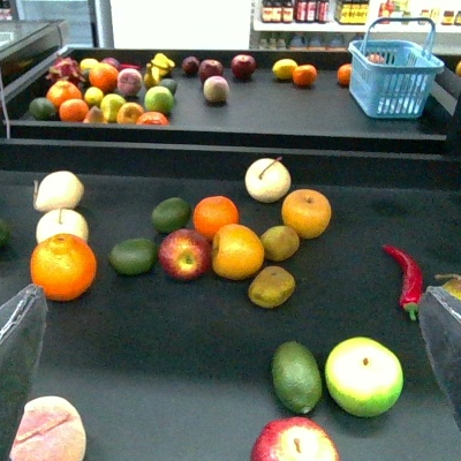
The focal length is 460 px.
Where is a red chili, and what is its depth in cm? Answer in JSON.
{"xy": [407, 279], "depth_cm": 70.4}
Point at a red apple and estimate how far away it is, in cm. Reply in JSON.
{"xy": [186, 255], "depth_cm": 71.0}
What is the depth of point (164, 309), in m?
0.680
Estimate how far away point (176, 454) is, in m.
0.492
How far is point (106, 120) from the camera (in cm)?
135.7
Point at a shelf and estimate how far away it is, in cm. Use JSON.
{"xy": [168, 362], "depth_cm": 59.9}
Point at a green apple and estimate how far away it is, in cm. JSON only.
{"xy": [363, 376], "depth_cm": 51.1}
